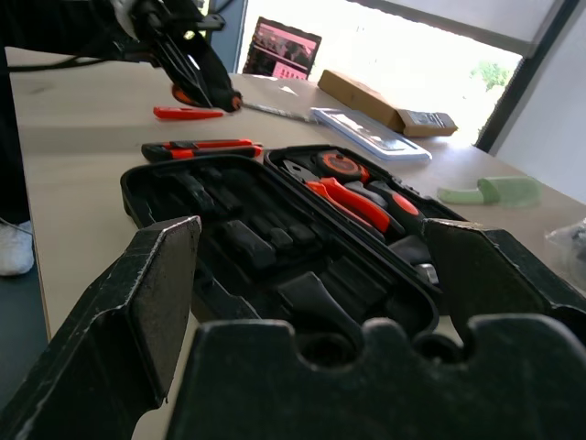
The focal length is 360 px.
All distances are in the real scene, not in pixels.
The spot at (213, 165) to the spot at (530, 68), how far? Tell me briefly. approx 86.1 centimetres
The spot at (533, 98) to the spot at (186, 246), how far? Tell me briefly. approx 98.6 centimetres
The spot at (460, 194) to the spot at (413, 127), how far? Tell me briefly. approx 23.7 centimetres
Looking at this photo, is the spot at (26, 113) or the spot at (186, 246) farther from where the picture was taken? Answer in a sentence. The spot at (26, 113) is farther.
